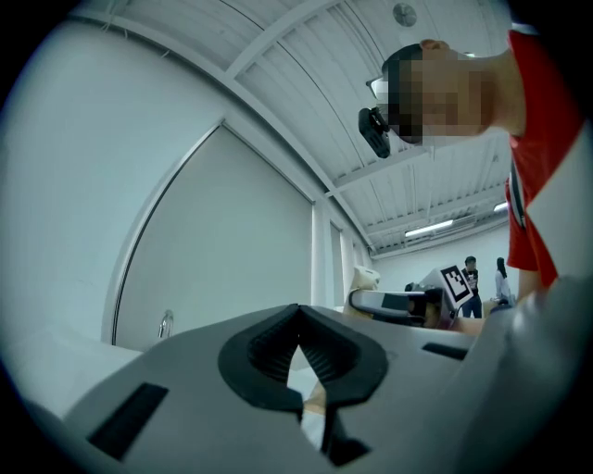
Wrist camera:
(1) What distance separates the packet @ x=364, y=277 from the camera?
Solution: 0.6 ft
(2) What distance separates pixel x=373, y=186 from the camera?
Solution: 6.6 ft
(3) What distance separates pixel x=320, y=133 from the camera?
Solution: 4.5 ft
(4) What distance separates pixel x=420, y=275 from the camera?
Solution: 9.7 ft
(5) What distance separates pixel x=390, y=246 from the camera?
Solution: 12.2 ft
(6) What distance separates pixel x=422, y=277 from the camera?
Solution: 9.5 ft
